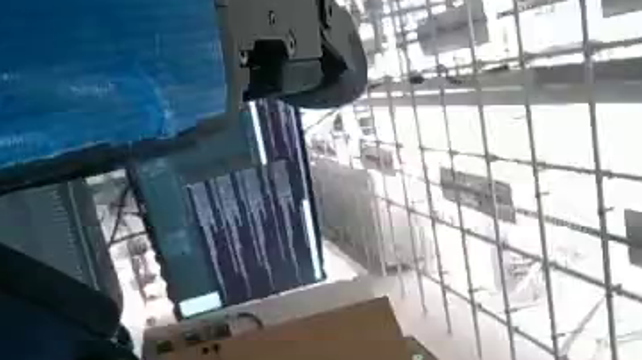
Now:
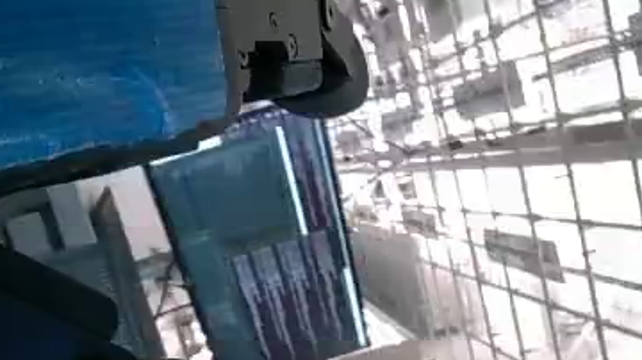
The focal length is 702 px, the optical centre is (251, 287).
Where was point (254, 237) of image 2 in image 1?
[212, 165]
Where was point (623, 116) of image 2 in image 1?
[584, 58]
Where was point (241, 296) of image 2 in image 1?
[197, 225]
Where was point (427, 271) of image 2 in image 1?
[382, 208]
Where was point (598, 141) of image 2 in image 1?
[558, 83]
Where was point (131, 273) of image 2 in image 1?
[84, 199]
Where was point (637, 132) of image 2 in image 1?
[597, 75]
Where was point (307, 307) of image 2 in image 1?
[264, 239]
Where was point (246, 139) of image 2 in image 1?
hidden
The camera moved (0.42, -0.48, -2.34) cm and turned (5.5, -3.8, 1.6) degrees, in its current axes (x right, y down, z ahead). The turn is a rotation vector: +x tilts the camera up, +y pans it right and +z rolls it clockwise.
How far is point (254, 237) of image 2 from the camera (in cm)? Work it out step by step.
Same point in image 1: (212, 165)
Lens distortion: small
Without the rotation = (212, 165) rotated by (-5.5, 3.8, -1.6) degrees = (256, 234)
Parallax in y = 234 - 237 = -3 px, too small to triangulate
Depth by eye ~ 125.7 cm
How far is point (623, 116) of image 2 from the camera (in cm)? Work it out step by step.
Same point in image 1: (584, 58)
Lens distortion: small
Without the rotation = (584, 58) rotated by (-5.5, 3.8, -1.6) degrees = (627, 114)
Parallax in x = 627 - 623 = 4 px, too small to triangulate
Depth by eye ~ 312.6 cm
